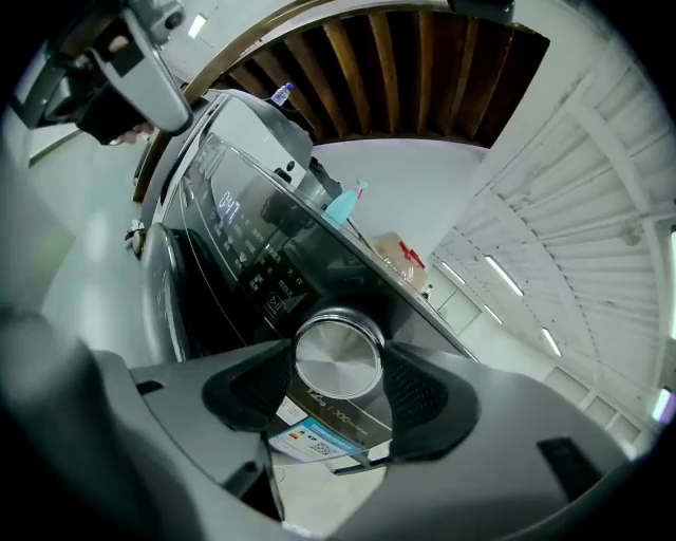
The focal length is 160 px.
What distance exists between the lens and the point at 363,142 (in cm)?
149.4

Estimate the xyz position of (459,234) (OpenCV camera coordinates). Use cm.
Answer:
(295.8, -78.8, 332.3)

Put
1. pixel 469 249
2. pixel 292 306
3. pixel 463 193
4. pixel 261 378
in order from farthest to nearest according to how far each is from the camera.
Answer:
pixel 469 249 → pixel 463 193 → pixel 292 306 → pixel 261 378

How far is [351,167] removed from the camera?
1588 mm

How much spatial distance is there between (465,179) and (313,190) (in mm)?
1576

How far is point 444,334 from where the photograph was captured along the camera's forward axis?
0.327ft

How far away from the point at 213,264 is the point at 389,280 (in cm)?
17.6

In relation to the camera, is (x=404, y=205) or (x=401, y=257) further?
(x=404, y=205)

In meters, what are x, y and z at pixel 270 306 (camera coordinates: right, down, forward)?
(-0.057, 0.034, 0.127)

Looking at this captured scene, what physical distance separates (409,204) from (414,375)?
175.0 cm

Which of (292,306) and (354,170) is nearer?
(292,306)

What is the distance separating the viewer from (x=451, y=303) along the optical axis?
5.277 metres

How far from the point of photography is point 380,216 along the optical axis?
5.209 ft

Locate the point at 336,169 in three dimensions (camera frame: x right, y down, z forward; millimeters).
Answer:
(-23, -1090, 1645)

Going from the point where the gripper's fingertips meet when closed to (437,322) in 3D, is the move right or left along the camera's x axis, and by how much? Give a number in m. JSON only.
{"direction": "right", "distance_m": 0.077}

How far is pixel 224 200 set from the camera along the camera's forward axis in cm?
15.2

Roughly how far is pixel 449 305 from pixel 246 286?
271.97 inches

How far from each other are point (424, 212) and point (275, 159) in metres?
1.515

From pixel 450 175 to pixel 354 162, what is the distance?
1038mm

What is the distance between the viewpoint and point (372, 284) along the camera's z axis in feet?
0.359

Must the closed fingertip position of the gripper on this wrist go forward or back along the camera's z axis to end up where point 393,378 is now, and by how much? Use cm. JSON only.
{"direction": "back", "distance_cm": 3.1}

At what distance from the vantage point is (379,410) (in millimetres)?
104

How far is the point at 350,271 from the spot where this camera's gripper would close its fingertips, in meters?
0.052

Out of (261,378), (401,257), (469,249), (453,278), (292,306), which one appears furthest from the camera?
(453,278)

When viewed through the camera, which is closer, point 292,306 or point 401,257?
point 292,306

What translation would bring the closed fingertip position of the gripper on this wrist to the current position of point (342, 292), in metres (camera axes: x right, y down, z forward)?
(0.010, -0.035, 0.007)

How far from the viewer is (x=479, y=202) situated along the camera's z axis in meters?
1.964
